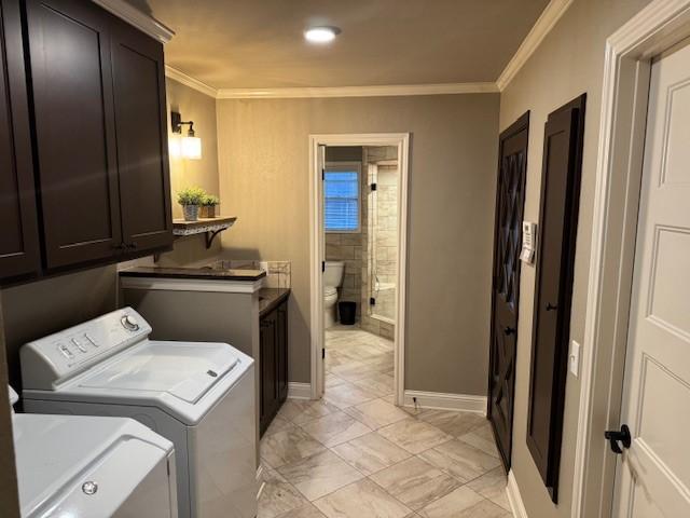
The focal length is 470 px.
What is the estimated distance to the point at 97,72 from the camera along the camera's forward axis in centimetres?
182

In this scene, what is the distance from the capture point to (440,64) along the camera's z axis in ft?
9.46

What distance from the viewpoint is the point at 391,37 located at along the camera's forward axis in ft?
7.88

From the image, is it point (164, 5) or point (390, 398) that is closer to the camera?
point (164, 5)

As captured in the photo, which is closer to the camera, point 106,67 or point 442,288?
point 106,67

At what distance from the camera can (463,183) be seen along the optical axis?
3.52 meters

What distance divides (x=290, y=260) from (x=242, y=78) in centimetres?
140

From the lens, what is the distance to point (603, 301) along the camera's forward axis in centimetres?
147

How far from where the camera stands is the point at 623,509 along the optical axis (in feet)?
4.82

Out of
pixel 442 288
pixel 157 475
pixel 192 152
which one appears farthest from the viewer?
pixel 442 288

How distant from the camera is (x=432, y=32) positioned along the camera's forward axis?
2.34 metres

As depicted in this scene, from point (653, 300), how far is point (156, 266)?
2567 mm

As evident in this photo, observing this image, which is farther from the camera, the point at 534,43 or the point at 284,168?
the point at 284,168

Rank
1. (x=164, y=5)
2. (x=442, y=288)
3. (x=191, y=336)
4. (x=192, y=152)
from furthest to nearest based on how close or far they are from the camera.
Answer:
1. (x=442, y=288)
2. (x=192, y=152)
3. (x=191, y=336)
4. (x=164, y=5)

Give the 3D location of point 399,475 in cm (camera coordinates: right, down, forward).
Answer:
(33, 133, 290)

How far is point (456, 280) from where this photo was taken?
362 centimetres

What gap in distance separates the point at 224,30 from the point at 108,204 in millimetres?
1058

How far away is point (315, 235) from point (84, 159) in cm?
214

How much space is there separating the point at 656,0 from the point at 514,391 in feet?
6.85

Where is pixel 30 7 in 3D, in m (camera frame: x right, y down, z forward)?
(-1.00, -0.80, 1.50)

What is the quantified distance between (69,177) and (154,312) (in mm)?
981

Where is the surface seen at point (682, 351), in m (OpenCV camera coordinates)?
(0.85, 0.23, 1.18)

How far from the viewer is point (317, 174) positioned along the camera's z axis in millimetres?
3682
